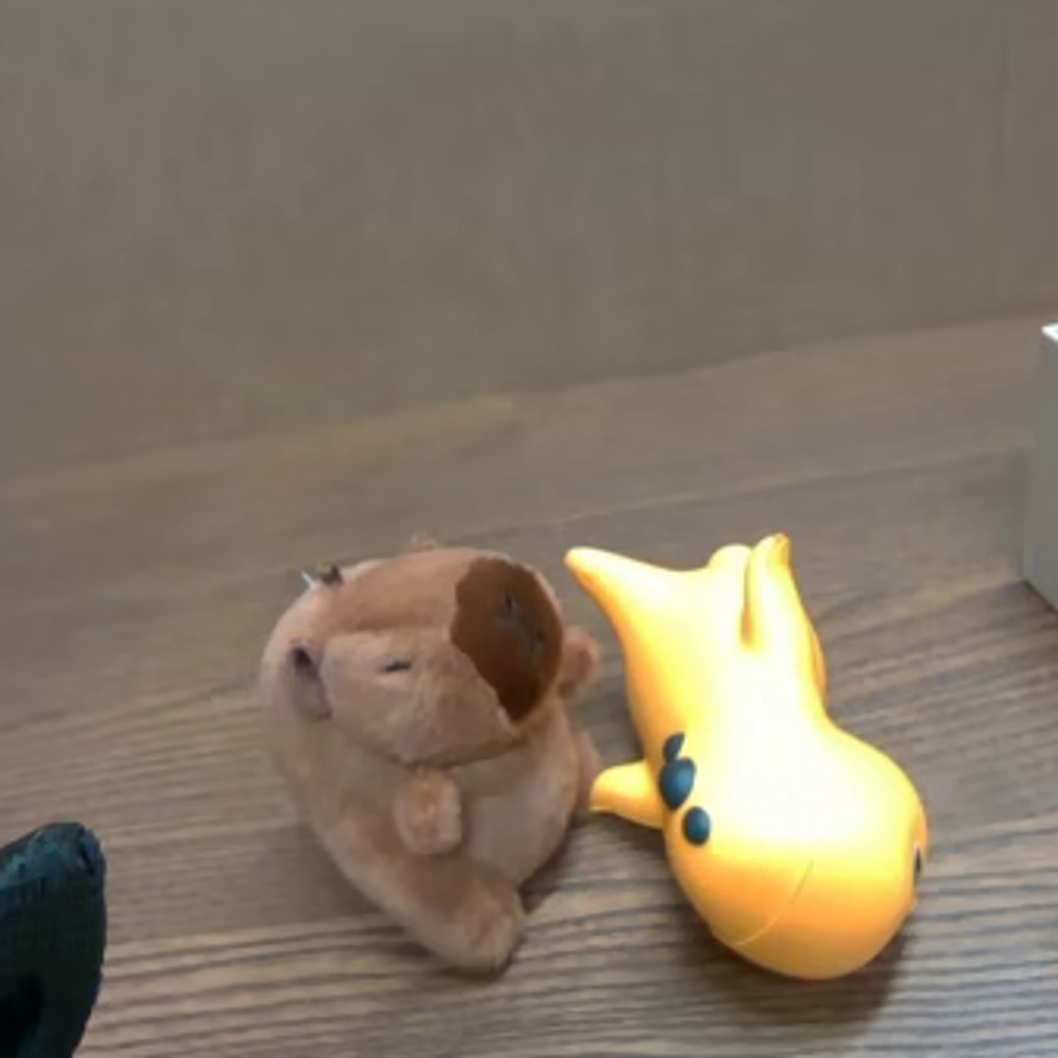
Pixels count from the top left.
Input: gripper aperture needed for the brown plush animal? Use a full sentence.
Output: The brown plush animal has a width of 98 mm.
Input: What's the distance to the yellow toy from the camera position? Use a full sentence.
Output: The photo places the yellow toy at a depth of 238 mm.
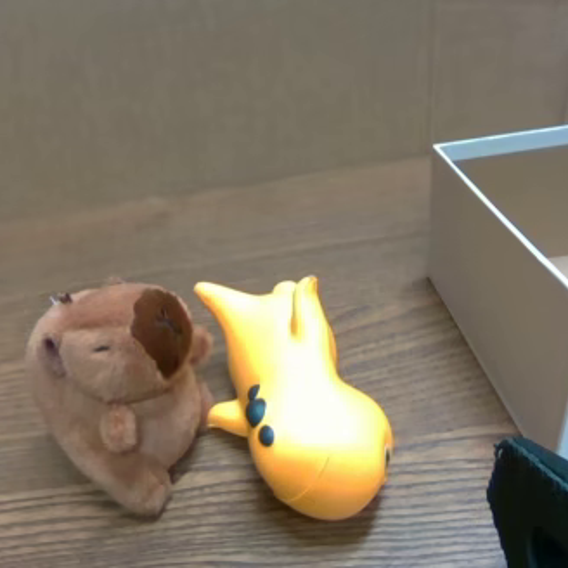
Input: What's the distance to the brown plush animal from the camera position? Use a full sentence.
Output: The photo places the brown plush animal at a depth of 247 mm.
